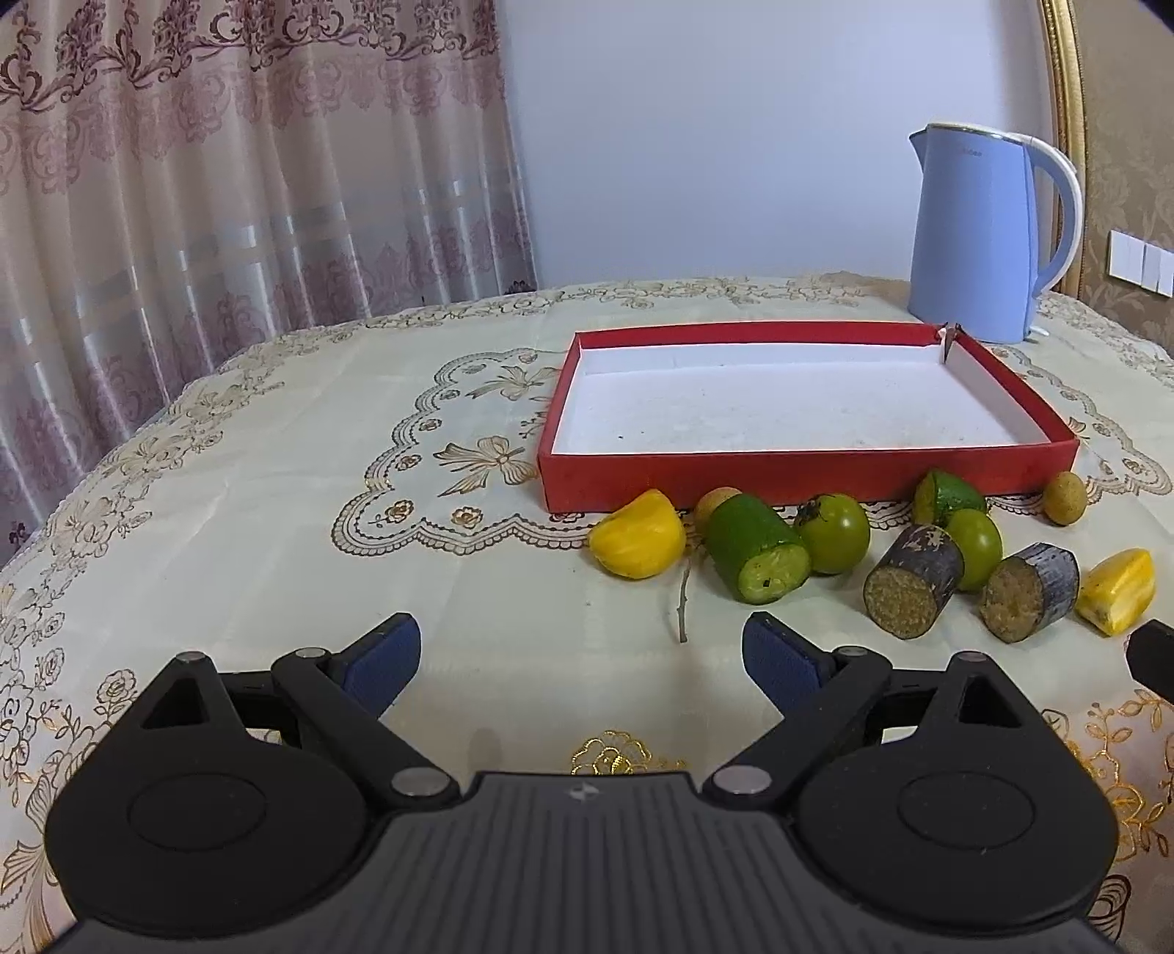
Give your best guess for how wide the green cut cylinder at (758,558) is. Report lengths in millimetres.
Best guess: 34 mm.
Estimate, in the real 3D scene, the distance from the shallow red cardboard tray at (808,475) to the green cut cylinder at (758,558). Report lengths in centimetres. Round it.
Roughly 7 cm in a straight line.
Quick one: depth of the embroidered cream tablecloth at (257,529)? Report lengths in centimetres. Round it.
Roughly 29 cm.
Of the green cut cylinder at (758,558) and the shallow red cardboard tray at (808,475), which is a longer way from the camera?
The shallow red cardboard tray is farther.
